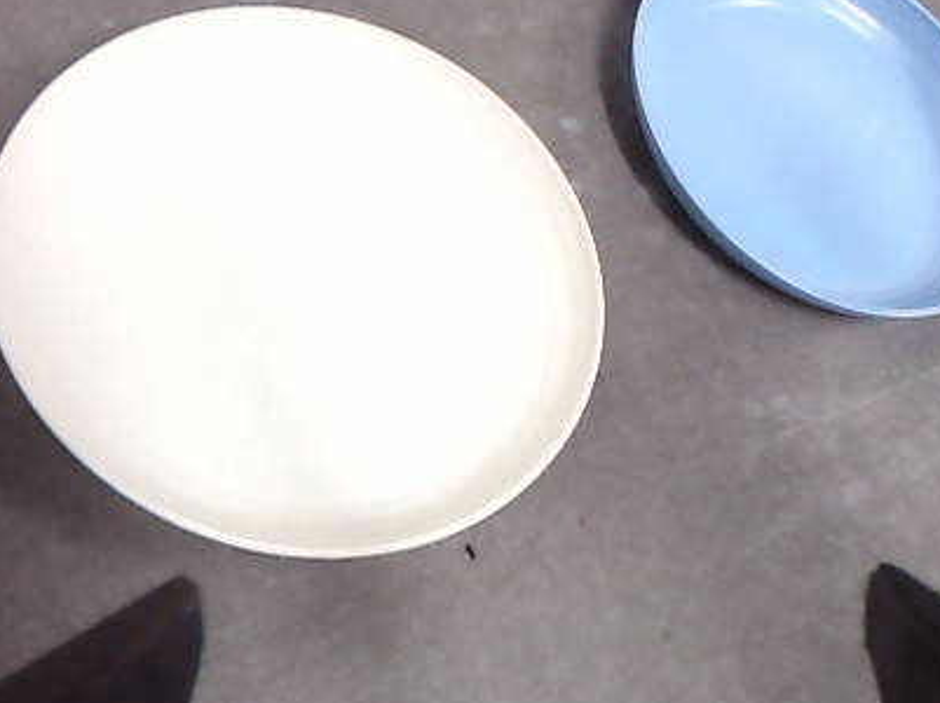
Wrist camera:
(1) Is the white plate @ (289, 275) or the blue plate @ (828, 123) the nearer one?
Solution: the white plate
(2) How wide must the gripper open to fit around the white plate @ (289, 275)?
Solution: approximately 0.200 metres
